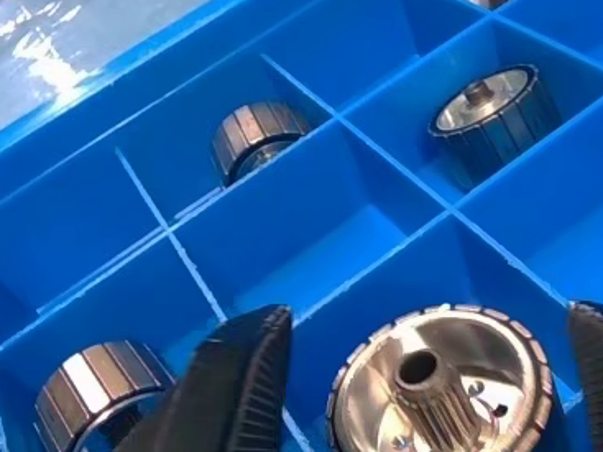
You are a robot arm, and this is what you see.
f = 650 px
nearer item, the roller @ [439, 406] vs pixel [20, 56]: the roller @ [439, 406]
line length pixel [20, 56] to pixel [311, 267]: 0.258 metres
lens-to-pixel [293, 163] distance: 0.176 metres
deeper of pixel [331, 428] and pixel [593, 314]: pixel [331, 428]
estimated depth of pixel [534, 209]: 0.158 metres
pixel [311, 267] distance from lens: 0.188 metres
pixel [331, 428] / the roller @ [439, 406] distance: 0.021 metres
